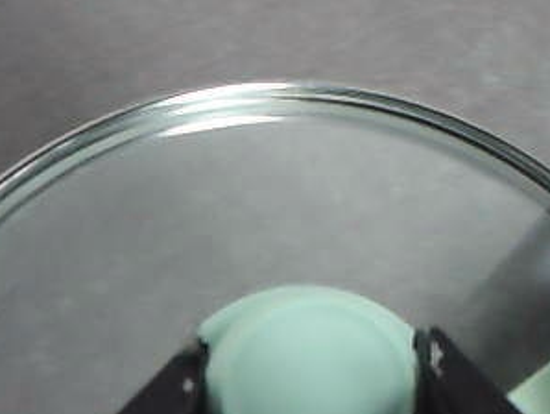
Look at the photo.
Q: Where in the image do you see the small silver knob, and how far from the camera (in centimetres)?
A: Can't see any small silver knob.
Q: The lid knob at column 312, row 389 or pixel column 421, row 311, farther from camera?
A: pixel column 421, row 311
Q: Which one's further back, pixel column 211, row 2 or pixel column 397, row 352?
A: pixel column 211, row 2
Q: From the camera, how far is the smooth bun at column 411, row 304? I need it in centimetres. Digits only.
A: No smooth bun in view.
